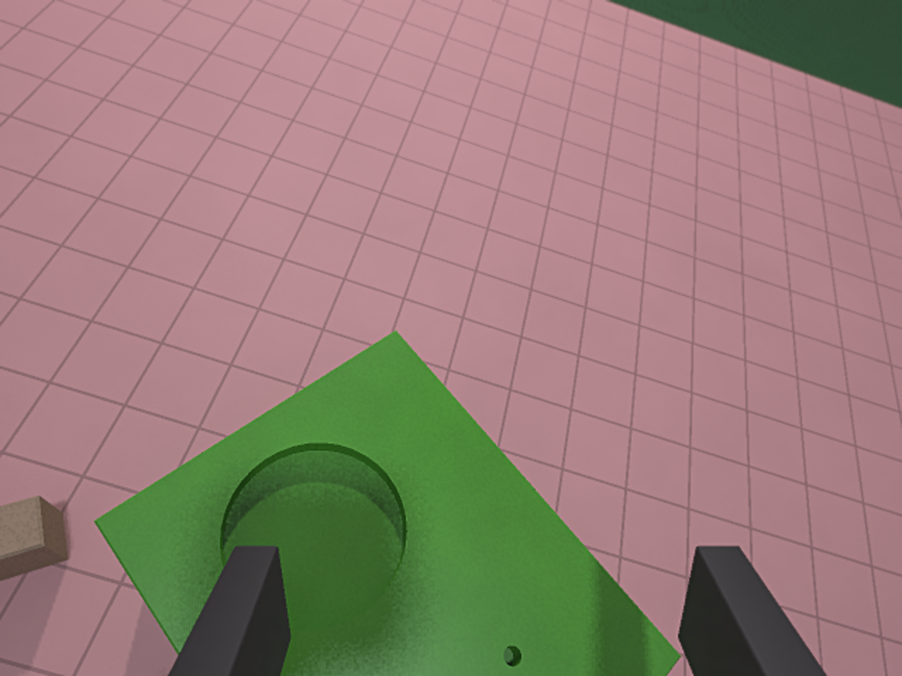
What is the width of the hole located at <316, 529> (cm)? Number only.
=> 4.2
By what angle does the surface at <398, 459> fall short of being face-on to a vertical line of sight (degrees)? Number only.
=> 0
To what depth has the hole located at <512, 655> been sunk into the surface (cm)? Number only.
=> 0.6
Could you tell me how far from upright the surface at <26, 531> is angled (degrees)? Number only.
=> 90
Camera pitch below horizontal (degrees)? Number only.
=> 58
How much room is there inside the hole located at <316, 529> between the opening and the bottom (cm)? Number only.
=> 0.6
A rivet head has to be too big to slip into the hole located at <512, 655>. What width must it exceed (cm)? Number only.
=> 0.4
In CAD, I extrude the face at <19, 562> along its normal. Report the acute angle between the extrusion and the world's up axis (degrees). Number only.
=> 90
